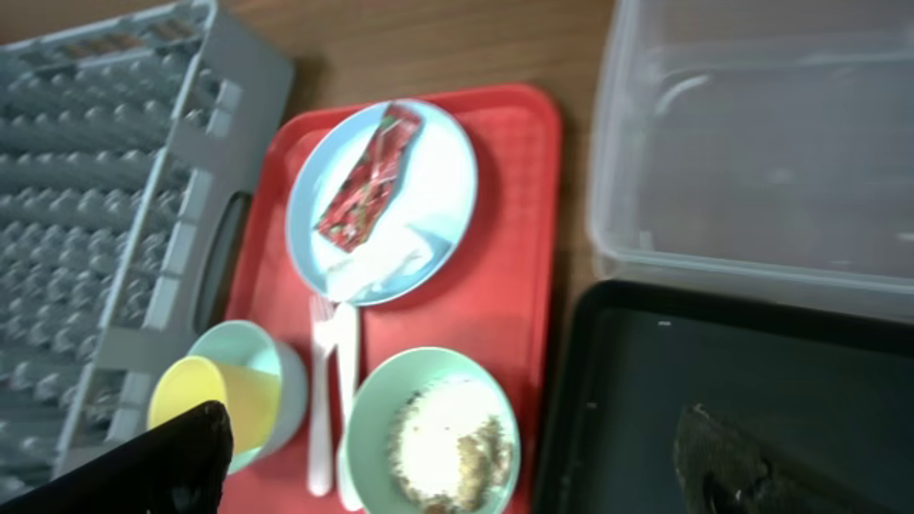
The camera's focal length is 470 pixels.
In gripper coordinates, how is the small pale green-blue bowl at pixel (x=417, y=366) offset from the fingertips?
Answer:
Left: 2.6 cm, down: 13.4 cm, forward: 19.1 cm.
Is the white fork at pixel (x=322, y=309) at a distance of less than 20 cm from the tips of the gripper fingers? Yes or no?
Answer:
No.
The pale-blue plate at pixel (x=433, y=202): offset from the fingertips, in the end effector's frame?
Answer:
Left: 1.8 cm, down: 4.9 cm, forward: 29.9 cm.
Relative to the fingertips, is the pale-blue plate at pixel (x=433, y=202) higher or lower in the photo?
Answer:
Higher.
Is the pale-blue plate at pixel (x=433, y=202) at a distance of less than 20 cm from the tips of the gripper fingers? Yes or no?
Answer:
No.
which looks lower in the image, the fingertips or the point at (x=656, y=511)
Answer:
The point at (x=656, y=511).
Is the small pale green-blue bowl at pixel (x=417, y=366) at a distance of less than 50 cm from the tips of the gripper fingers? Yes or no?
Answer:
Yes.
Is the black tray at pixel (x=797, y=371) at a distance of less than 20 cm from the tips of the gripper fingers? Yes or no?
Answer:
No.
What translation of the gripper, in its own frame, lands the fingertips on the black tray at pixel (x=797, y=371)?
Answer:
Right: 19.4 cm, down: 9.6 cm, forward: 13.8 cm.
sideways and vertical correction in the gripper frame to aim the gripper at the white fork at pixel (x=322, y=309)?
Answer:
Left: 11.5 cm, down: 13.7 cm.
